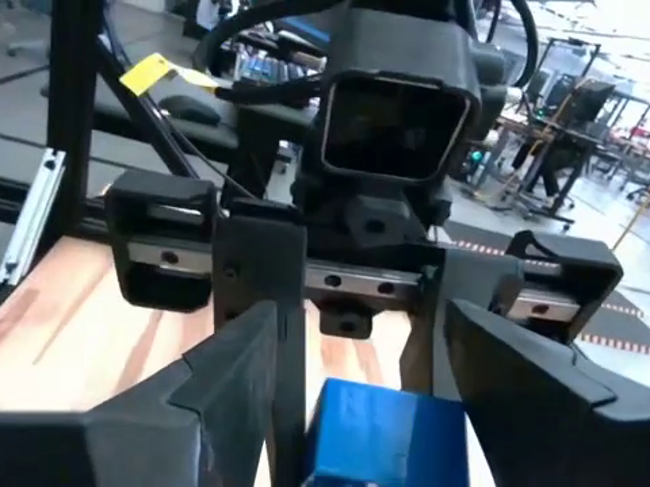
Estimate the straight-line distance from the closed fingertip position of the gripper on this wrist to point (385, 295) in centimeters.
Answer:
6.2

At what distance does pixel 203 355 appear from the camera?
0.251 ft

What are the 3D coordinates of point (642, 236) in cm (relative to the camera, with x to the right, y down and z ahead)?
(365.4, -8.6, 499.4)

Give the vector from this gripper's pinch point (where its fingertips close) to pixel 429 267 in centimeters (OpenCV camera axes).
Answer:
(2.9, -0.9, 5.9)

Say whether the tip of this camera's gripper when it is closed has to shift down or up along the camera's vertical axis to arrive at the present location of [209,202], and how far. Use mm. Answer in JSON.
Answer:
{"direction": "up", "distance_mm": 33}

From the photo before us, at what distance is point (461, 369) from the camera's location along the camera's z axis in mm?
99

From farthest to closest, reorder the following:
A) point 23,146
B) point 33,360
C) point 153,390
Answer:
point 23,146 → point 33,360 → point 153,390

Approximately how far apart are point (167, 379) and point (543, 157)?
515.8 centimetres

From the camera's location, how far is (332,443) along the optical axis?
0.294 ft

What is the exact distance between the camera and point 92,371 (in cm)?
38.3

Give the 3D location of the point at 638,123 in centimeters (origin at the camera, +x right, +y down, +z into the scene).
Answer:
(344.7, -131.8, 476.6)

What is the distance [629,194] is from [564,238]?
20.144 ft

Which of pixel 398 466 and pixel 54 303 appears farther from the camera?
pixel 54 303

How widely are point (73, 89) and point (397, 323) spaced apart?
482mm

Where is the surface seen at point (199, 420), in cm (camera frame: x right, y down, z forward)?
(-1.7, 2.4, 6.0)

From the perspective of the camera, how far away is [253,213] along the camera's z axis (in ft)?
0.53

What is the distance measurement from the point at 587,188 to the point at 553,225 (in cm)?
99.0

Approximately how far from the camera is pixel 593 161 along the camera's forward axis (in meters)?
5.32

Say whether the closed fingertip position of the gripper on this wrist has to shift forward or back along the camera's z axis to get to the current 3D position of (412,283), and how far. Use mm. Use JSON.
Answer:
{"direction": "forward", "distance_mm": 59}

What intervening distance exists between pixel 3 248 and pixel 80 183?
10.8 centimetres

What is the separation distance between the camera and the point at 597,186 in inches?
209.41

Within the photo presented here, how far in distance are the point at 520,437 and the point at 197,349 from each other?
0.06m

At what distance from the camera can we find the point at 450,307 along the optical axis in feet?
0.35

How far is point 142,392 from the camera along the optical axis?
0.06 m

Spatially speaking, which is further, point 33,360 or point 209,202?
point 33,360

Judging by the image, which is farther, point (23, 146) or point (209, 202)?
point (23, 146)

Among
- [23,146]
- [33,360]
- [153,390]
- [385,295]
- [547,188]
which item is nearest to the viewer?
[153,390]
